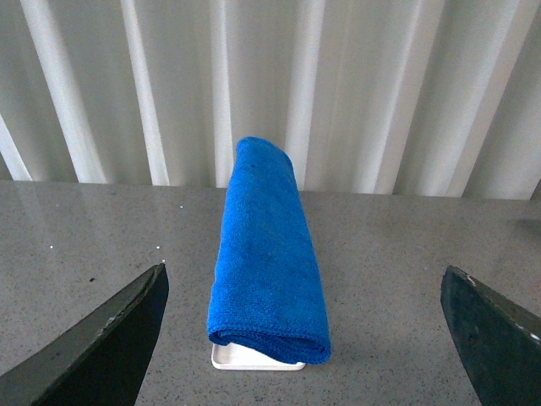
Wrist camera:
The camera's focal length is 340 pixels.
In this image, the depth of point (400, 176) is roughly 77.2 cm.
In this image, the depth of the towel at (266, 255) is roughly 33.0 cm.
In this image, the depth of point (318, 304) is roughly 31.2 cm.
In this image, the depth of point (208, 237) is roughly 57.7 cm.
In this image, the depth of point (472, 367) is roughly 8.6 cm.
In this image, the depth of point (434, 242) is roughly 59.9 cm.
